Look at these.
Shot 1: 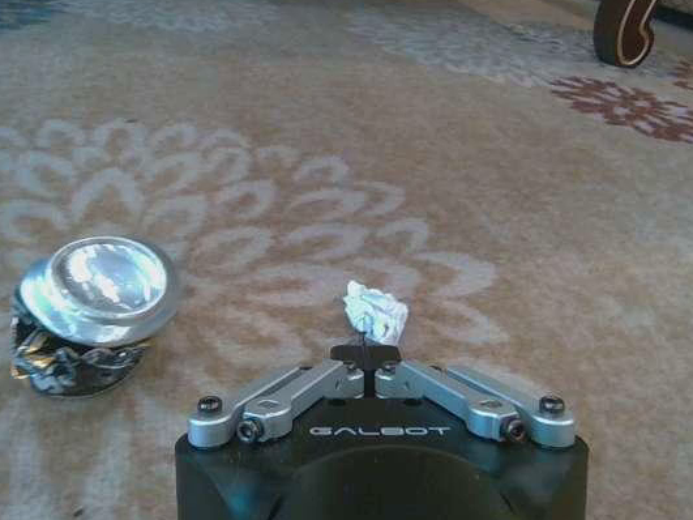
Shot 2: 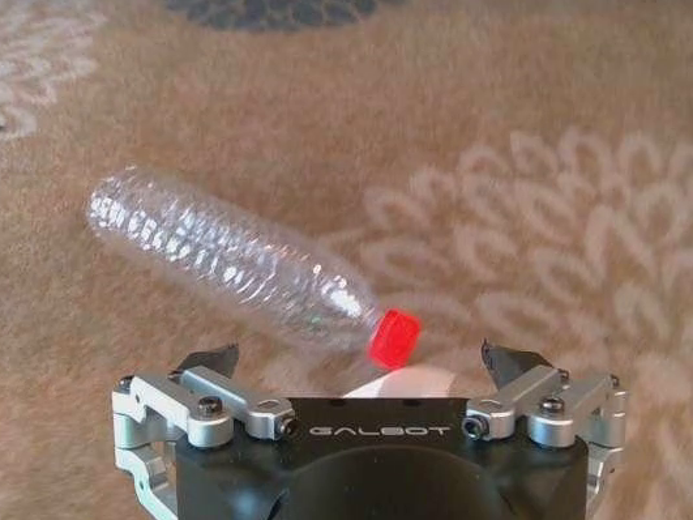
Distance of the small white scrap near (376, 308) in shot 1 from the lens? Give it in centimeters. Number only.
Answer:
27.2
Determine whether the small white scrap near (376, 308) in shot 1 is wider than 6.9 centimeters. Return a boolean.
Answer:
false
